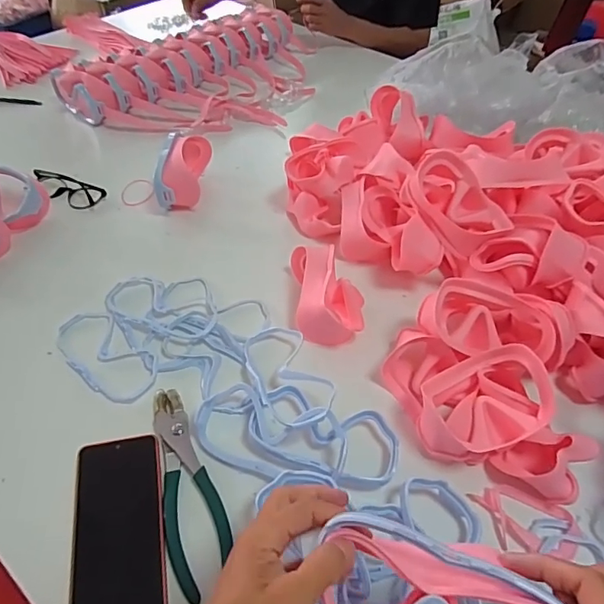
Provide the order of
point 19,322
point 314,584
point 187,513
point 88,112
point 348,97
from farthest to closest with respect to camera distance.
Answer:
point 348,97, point 88,112, point 19,322, point 187,513, point 314,584

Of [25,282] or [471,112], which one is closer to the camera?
[25,282]

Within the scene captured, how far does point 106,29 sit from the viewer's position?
1.170 metres

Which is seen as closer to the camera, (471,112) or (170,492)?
(170,492)

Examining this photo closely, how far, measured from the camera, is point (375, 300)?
651mm

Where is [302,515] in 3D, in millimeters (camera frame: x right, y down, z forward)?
(-1, 136, 312)

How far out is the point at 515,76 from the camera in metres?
0.897

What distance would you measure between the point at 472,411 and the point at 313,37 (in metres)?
1.066

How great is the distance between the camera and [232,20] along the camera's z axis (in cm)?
109.5

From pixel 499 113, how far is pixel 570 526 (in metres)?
0.731

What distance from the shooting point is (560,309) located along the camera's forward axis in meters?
0.552

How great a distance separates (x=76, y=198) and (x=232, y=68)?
52.4cm

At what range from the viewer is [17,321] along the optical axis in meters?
0.648

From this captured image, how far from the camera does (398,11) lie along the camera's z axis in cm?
129.1

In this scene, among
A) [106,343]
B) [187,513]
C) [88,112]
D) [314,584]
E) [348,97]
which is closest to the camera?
[314,584]

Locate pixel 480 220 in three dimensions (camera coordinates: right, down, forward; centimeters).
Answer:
(23.2, -10.7, 64.3)

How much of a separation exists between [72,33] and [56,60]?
0.606 ft

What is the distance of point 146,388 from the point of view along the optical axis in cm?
52.7

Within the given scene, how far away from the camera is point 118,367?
1.781 ft

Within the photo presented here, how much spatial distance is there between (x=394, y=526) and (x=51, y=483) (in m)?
0.535

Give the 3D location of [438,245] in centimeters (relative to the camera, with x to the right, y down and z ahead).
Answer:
(17.3, -7.3, 62.1)

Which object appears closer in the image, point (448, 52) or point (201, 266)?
point (201, 266)

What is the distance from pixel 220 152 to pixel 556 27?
195.6 cm
